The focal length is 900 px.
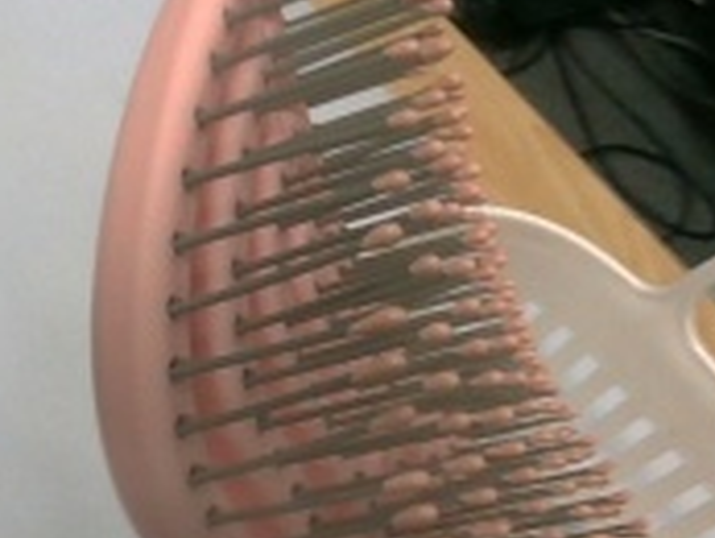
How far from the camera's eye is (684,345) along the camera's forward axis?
17.8 centimetres

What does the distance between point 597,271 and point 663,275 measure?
0.229 meters

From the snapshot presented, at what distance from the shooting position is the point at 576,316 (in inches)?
7.38

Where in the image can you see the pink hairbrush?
(316,395)

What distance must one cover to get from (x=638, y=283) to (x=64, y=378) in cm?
14.1

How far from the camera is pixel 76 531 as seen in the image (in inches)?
8.13

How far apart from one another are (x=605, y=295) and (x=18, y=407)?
5.55 inches

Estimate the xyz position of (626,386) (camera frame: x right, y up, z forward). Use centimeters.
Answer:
(5.3, -2.4, 18.8)

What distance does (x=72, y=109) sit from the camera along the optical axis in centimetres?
28.5

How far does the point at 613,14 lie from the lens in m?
1.915

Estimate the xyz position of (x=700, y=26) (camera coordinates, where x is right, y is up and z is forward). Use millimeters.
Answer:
(709, 506, 1960)

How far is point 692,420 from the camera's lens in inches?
7.17

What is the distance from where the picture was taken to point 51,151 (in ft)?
0.890

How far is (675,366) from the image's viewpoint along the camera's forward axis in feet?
0.593
